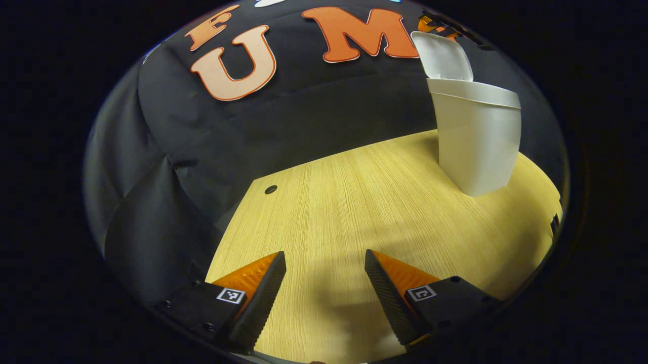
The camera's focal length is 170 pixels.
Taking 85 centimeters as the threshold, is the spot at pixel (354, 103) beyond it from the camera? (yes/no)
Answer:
No
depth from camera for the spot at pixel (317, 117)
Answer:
43.2 centimeters
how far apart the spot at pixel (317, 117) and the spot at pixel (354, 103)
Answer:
12.0 centimeters
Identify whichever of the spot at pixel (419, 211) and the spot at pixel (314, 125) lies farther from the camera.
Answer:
The spot at pixel (314, 125)
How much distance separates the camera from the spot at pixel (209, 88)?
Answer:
30.6 centimeters
